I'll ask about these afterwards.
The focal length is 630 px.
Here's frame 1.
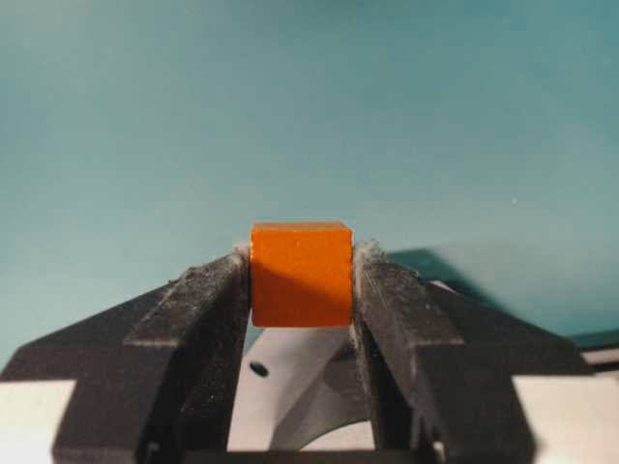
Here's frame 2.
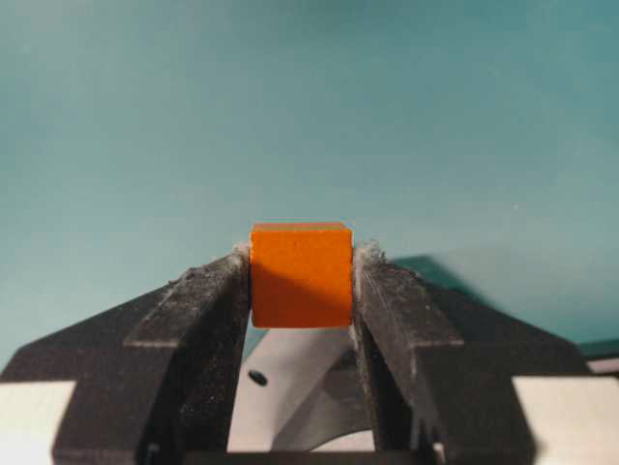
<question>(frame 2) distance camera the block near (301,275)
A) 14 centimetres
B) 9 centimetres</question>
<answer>A)</answer>
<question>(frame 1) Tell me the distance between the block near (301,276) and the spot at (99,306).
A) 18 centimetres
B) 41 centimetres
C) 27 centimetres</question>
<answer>C)</answer>
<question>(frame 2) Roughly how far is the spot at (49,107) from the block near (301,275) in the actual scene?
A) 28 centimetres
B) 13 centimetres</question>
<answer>A)</answer>
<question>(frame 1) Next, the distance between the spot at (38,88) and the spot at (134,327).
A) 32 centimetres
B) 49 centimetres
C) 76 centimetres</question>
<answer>A)</answer>
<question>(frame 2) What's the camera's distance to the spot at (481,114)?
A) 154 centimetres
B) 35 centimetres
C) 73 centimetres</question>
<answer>B)</answer>
